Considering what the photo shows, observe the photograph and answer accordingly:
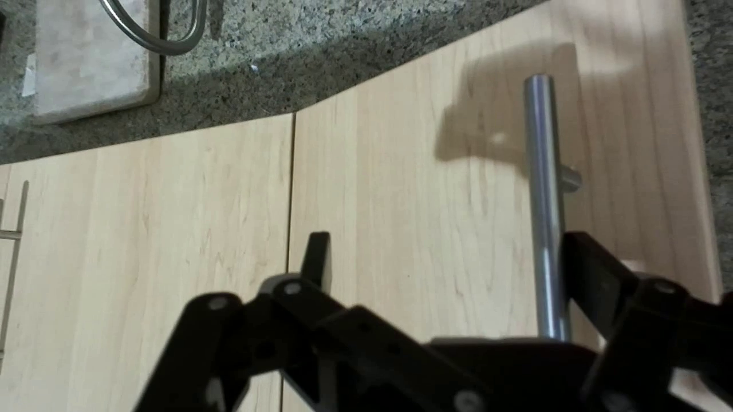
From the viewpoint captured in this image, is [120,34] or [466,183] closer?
[466,183]

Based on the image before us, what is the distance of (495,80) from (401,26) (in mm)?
437

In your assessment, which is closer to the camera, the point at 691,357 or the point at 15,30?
the point at 691,357

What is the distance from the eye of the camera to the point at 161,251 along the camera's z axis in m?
0.38

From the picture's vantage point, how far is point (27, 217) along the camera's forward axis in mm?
474

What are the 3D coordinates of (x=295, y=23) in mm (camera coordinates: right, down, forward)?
(-133, -332, 758)

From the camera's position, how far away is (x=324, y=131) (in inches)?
12.96

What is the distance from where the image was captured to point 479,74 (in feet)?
0.94

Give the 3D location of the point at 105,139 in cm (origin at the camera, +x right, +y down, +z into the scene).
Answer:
(-59.1, -15.0, 94.0)

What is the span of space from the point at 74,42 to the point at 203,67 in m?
0.38

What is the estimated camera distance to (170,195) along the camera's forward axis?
384 millimetres

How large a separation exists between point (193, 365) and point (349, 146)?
24.6cm

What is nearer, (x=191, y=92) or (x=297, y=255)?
(x=297, y=255)

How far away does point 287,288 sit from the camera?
4.45 inches

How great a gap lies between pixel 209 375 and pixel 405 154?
9.25 inches

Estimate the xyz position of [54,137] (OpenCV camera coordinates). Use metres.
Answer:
(-0.768, -0.170, 1.027)

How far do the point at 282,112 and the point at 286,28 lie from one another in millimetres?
161

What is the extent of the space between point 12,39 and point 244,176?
1315 mm

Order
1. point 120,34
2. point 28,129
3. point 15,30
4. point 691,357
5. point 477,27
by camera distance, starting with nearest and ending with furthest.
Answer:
point 691,357 < point 477,27 < point 120,34 < point 28,129 < point 15,30

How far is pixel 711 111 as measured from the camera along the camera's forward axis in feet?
1.54

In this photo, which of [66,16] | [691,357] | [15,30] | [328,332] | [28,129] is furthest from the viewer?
[15,30]

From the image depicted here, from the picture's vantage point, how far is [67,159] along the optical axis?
460mm

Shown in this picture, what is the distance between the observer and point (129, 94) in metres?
0.86
